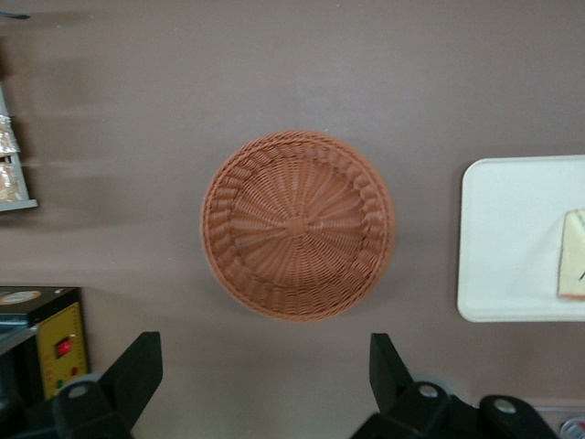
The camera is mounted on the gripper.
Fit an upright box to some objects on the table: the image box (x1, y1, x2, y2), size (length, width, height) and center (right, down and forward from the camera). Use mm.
1. brown wicker basket: [201, 131, 395, 322]; [283, 282, 61]; [8, 12, 559] mm

